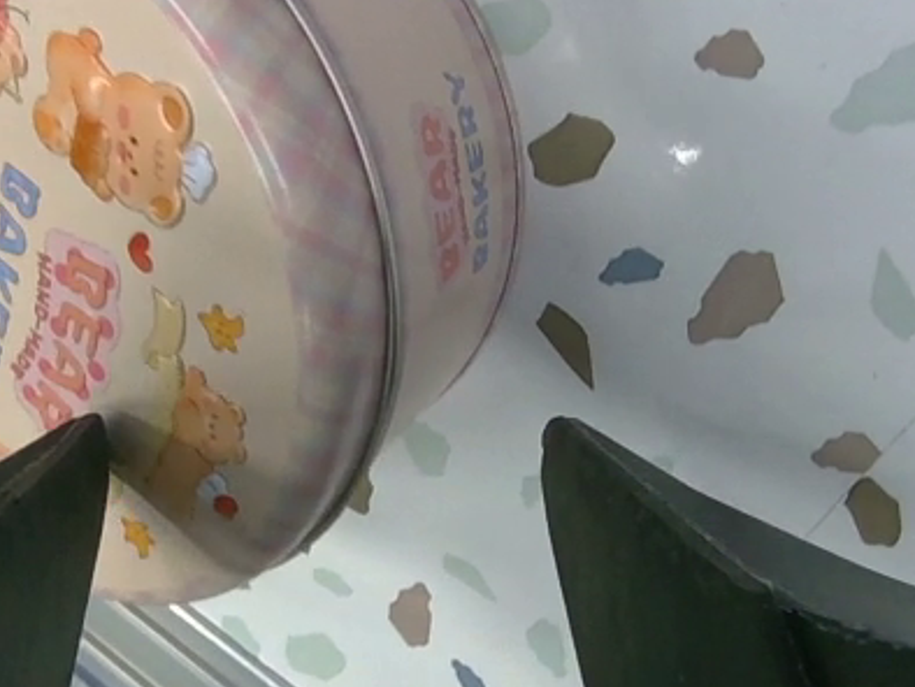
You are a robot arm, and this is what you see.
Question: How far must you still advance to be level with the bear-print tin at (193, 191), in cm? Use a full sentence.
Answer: The along-axis distance from the fingertips to the bear-print tin at (193, 191) works out to 1 cm.

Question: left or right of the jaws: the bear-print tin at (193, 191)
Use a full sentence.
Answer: Relative to my fingers, the bear-print tin at (193, 191) is on my left.

